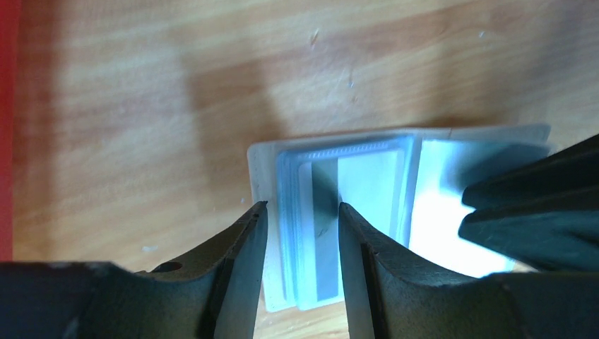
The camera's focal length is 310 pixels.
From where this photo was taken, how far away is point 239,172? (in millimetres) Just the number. 147
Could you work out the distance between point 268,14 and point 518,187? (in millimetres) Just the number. 136
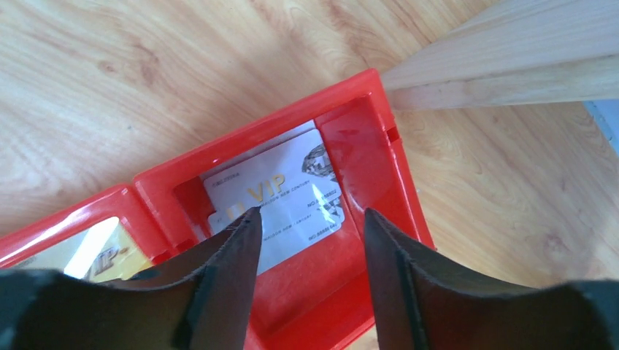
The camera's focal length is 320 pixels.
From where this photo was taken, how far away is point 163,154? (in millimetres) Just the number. 191
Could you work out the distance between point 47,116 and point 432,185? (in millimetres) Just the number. 279
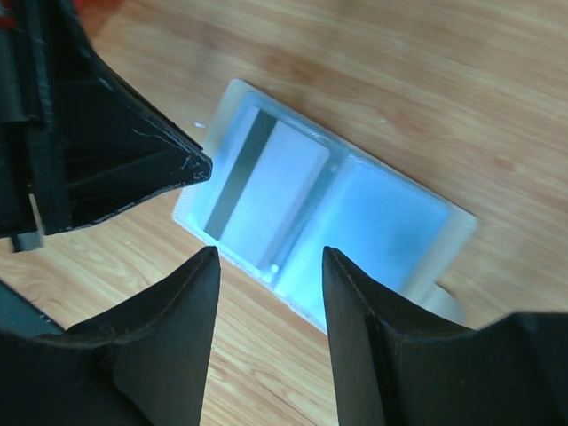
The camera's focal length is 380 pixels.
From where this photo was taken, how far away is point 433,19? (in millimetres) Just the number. 192
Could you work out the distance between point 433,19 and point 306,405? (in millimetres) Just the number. 238
